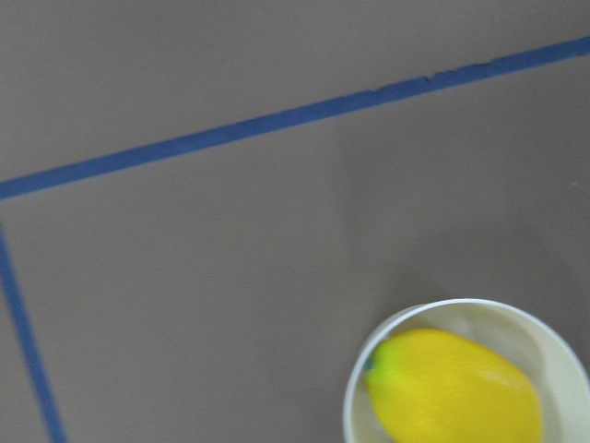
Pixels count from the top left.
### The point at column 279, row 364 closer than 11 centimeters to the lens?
No

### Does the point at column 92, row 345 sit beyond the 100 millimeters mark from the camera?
Yes

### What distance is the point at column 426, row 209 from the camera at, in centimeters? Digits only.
27.6

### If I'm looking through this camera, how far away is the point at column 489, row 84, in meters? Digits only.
0.277

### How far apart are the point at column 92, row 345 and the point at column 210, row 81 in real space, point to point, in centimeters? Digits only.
17.5

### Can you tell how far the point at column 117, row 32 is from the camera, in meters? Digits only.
0.271

